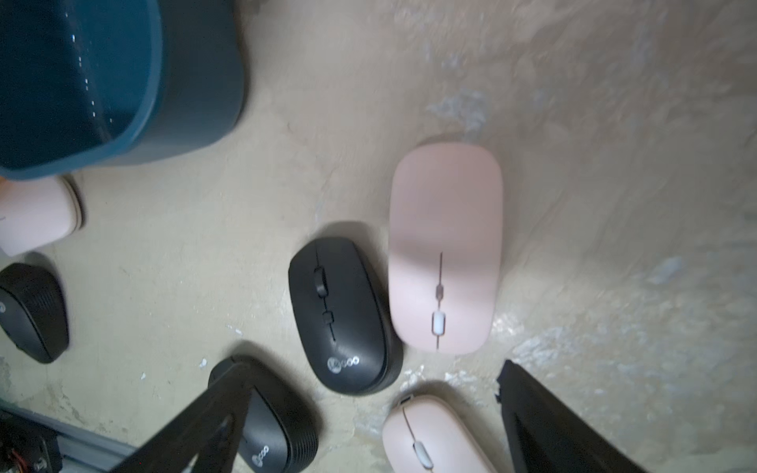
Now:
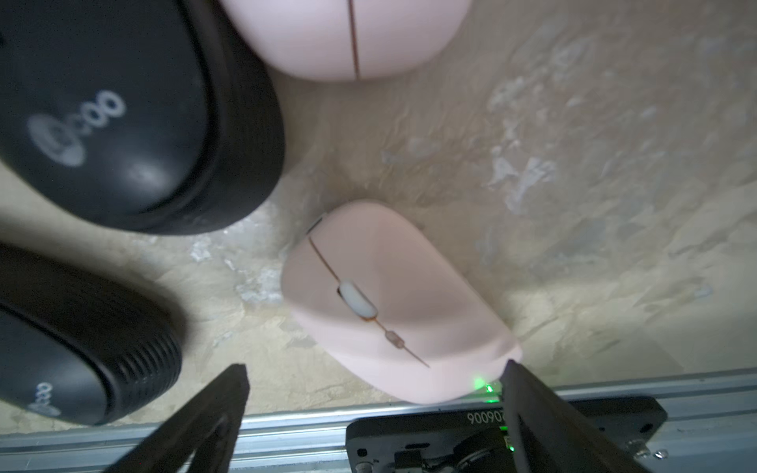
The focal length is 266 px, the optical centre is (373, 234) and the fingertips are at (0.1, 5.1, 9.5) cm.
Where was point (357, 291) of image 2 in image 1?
[423, 449]
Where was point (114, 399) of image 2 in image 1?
[287, 466]
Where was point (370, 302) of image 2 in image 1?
[429, 459]
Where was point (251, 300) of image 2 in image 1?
[360, 429]
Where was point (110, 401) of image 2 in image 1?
[286, 466]
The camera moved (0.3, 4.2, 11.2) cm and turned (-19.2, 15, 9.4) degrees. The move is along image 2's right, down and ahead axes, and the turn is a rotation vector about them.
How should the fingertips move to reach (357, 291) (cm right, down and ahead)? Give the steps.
Same point in image 1: (423, 449)
Lens distortion: small, but non-square pixels can throw off triangulation
Estimated depth ~ 8.6 cm
Right of the camera = (x - centre x) * depth / focal length = (357 - 373) * 8.6 / 266 = -0.5 cm
Down from the camera = (y - centre y) * depth / focal length = (291 - 234) * 8.6 / 266 = 1.8 cm
From the fingertips = (right, down, depth) - fingertips = (-0.5, 1.8, 8.6) - (0.1, 5.1, 9.5) = (-0.6, -3.3, -0.9) cm
Between the fingers? no
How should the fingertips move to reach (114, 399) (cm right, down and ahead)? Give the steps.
Same point in image 1: (287, 466)
Lens distortion: small
Corrected for the turn = (287, 466) rotated by (19.2, -15, -9.4) degrees = (259, 368)
Parallax in x = 259 - 114 = 145 px
Pixels from centre = 259 - 373 = -114 px
Depth = (focal length * move right - pixels from centre * move ahead) / parallax = (266 * 0.3 - (-114) * 11.2) / 145 = (79.8 - (-1276.8)) / 145 = 1356.6 / 145 = 9.4 cm
Right of the camera ~ -9.2 cm
Down from the camera ~ 5.5 cm
From the fingertips = (right, down, depth) - fingertips = (-9.2, 5.5, 9.4) - (0.1, 5.1, 9.5) = (-9.3, 0.4, -0.1) cm
Between the fingers? no
